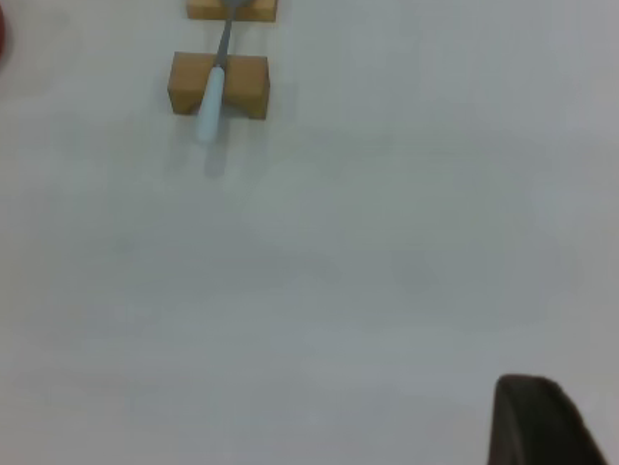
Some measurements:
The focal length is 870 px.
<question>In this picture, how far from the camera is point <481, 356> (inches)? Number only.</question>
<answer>19.6</answer>
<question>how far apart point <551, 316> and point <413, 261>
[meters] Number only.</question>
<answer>0.083</answer>
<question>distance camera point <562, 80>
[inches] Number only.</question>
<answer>23.0</answer>
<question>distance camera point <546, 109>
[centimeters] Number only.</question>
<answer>57.5</answer>
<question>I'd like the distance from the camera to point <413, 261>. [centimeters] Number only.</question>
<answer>52.4</answer>
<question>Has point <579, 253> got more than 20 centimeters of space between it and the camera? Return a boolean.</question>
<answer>true</answer>
